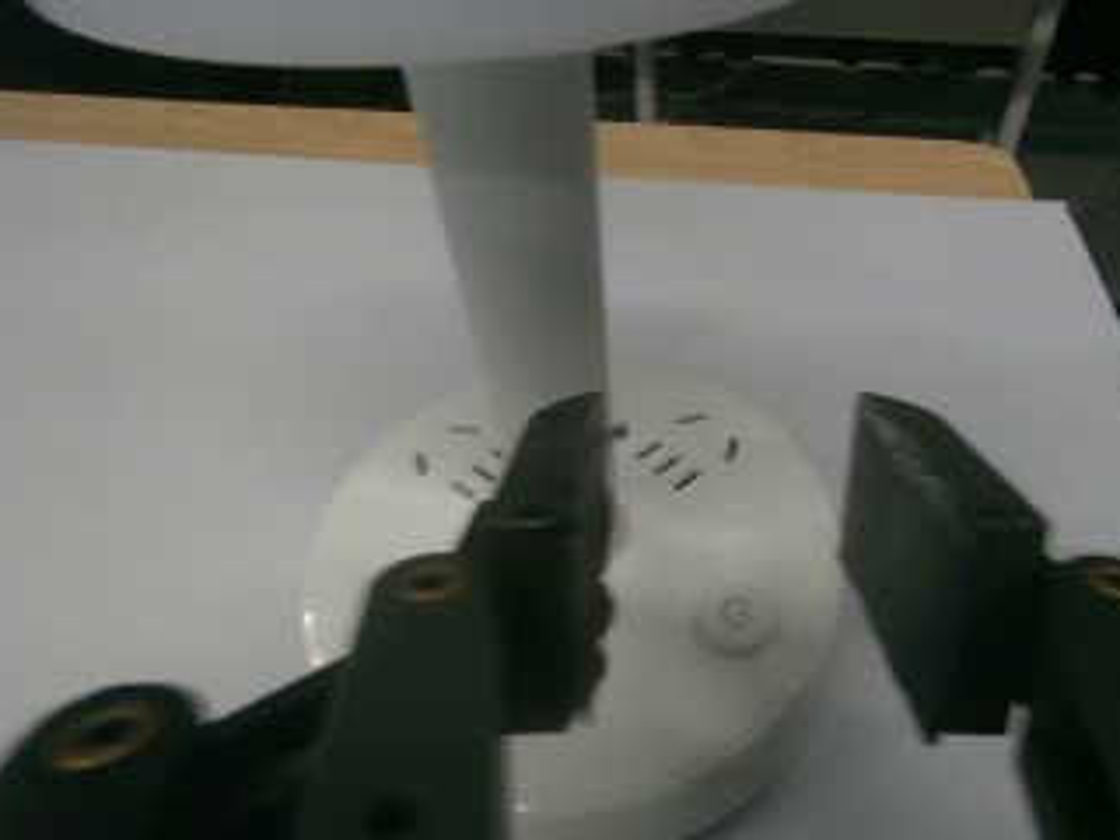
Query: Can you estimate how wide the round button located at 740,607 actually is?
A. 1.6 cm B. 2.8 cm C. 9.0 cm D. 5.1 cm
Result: A.
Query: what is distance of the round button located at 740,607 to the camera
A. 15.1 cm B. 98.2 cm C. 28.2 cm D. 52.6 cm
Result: A.
